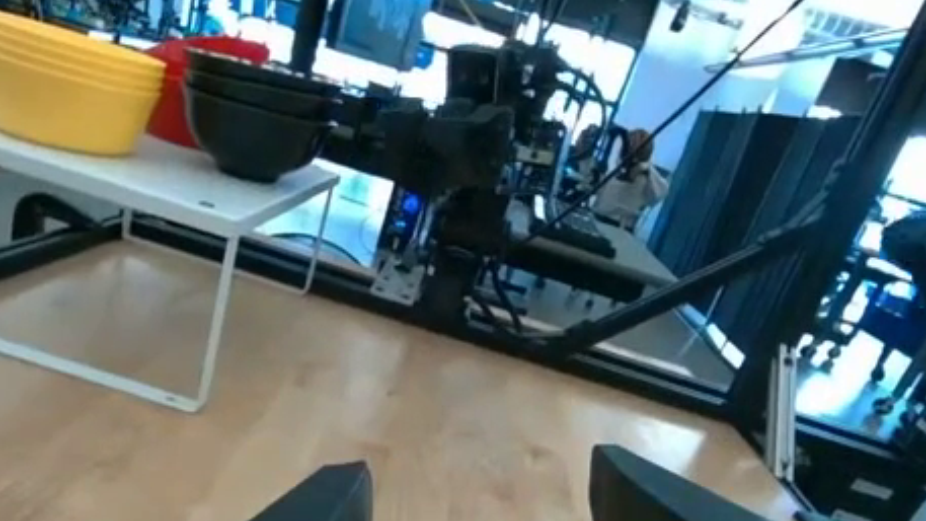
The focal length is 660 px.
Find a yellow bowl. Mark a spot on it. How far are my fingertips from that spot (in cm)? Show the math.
Where the fingertips would meet: pixel (475, 470), depth ≈ 11.0 cm
Yellow bowl: pixel (69, 114), depth ≈ 39.6 cm
Forward = object depth - fingertip depth = 39.6 - 11.0 = 28.6 cm
Right of the fingertips ≈ -21.9 cm
Down from the fingertips ≈ -16.5 cm
Total distance = √(forward² + right² + down²) = √(28.6² + (-21.9)² + (-16.5)²) = 39.6 cm
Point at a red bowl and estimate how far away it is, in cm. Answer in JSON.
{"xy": [169, 122], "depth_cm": 55.1}
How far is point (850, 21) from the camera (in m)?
3.993
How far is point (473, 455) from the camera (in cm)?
49.9
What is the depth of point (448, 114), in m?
0.516
